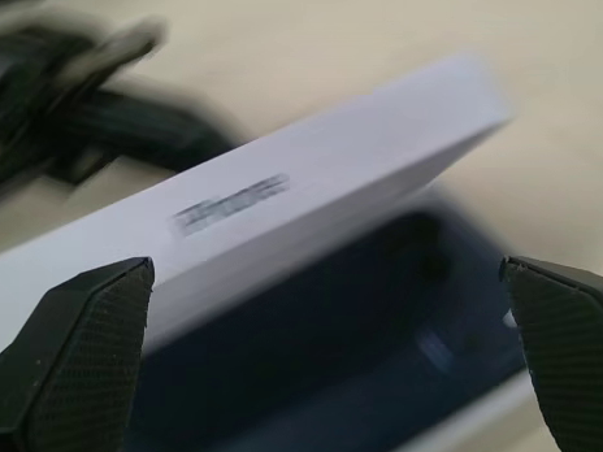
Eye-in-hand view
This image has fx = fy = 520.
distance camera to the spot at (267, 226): 13 centimetres
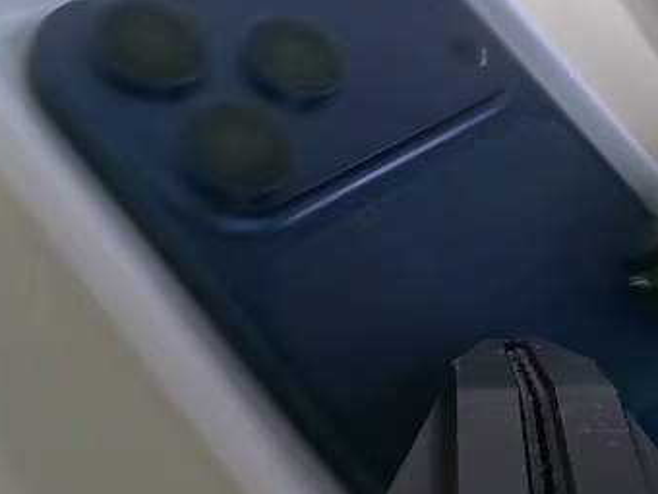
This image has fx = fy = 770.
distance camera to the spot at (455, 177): 12 centimetres
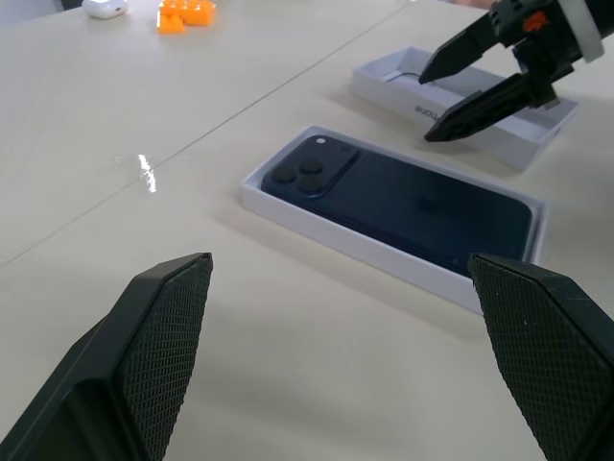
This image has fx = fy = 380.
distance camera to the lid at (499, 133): 28 centimetres
